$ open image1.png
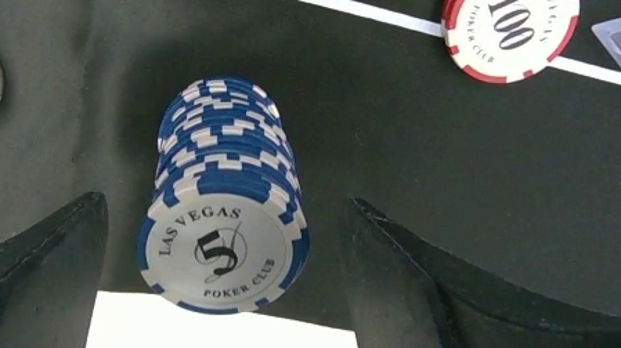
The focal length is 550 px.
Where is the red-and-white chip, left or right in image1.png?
right

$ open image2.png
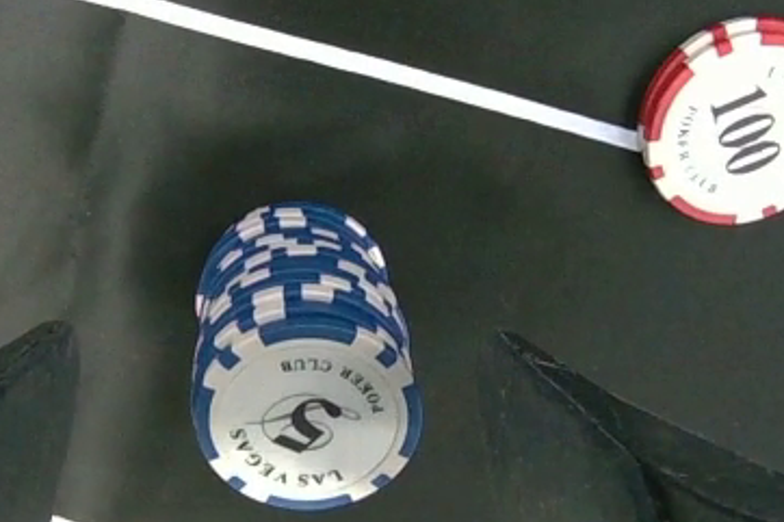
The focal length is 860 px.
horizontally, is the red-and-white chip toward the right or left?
right

